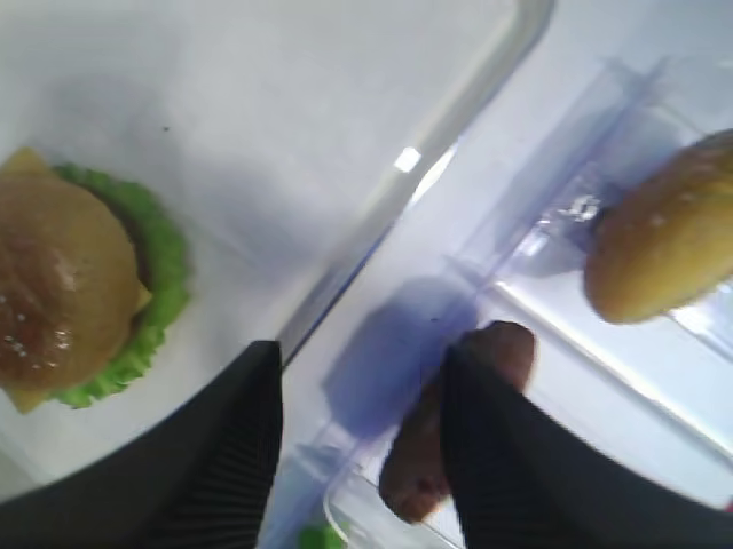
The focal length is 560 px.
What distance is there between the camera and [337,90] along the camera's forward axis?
0.926ft

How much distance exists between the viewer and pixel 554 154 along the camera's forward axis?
0.275 m

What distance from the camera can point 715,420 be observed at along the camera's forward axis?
27.5 centimetres

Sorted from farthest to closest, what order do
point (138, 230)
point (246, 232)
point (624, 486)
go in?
1. point (246, 232)
2. point (138, 230)
3. point (624, 486)

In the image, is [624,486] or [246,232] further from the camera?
[246,232]

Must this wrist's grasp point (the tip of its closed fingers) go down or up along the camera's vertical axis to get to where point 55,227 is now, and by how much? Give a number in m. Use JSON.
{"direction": "up", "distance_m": 0.037}

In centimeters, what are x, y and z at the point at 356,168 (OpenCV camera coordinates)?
(-0.7, -4.5, 28.3)

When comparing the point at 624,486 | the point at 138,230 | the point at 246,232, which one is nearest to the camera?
the point at 624,486

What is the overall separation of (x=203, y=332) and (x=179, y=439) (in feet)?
0.740

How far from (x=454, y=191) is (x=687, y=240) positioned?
0.383ft

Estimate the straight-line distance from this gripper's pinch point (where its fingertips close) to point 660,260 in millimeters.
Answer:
124

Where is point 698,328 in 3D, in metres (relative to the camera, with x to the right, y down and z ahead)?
(0.159, 0.035, 0.273)

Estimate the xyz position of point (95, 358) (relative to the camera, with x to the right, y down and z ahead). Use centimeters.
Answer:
(-11.5, 4.3, 23.6)

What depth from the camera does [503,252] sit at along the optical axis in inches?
11.03

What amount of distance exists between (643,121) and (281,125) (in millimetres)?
177

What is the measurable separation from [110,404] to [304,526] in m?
0.121

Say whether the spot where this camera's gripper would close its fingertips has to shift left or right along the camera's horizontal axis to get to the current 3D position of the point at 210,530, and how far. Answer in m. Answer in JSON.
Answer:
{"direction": "left", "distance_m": 0.020}

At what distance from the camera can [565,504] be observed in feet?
0.201

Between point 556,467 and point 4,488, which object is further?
point 4,488

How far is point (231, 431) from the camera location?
8.3cm

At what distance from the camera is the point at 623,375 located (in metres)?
0.278

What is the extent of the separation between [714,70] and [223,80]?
0.238m

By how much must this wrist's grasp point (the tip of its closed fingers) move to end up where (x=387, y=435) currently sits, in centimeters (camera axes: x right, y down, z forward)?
(1.0, 6.7, 16.8)

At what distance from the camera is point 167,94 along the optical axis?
0.291 metres

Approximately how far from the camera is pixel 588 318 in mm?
278

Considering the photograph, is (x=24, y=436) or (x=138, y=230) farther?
(x=24, y=436)
